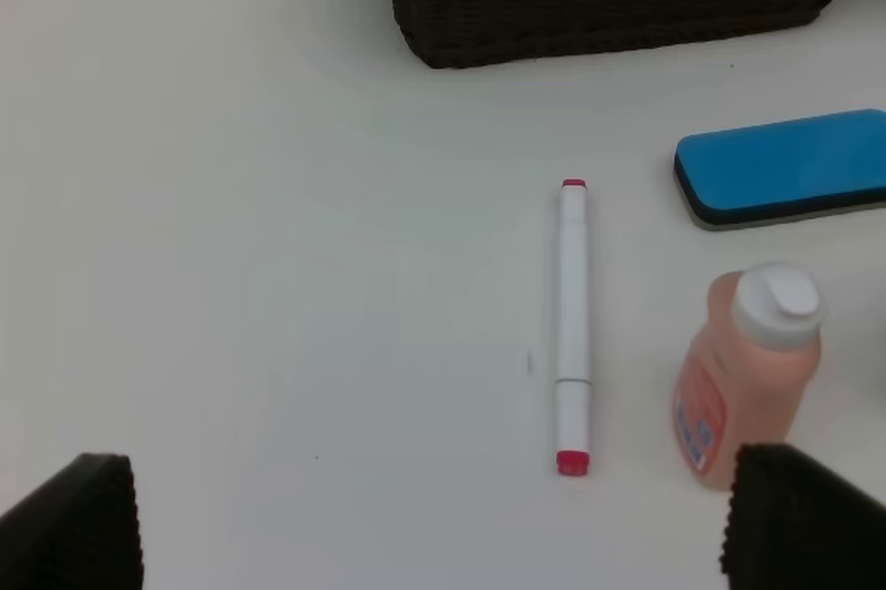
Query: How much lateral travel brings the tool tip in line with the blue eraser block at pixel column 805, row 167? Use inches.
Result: Right 7.6in.
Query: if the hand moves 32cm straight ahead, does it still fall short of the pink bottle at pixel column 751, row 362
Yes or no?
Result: No.
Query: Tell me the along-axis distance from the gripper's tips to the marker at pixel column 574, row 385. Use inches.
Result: Approx. 9.2in.
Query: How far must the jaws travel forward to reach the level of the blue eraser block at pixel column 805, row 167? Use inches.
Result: Approx. 13.1in.
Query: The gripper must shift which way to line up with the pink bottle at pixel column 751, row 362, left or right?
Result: Right.
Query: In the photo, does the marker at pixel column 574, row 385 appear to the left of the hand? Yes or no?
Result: No.
